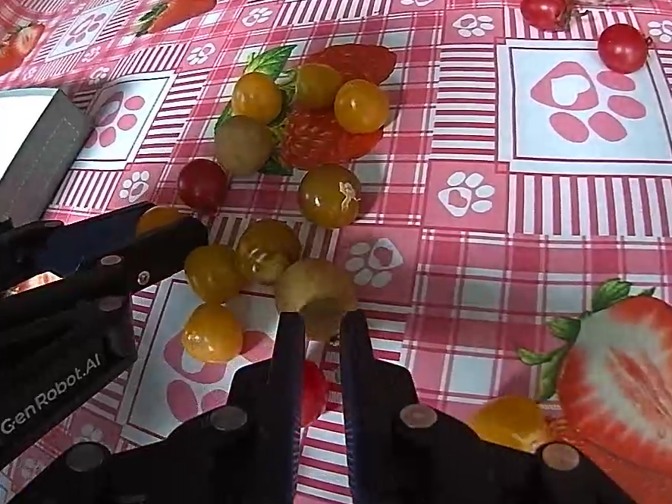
If the red cherry tomato seen at (623, 46) shifted slightly right in the frame, would the horizontal distance between the red cherry tomato seen at (623, 46) and the brown round fruit seen at (331, 190) shrink?
Answer: no
A point further along the ray from the brown round fruit seen at (331, 190) past the red cherry tomato seen at (623, 46) lies on which side of the red cherry tomato seen at (623, 46), right or left?
Answer: right
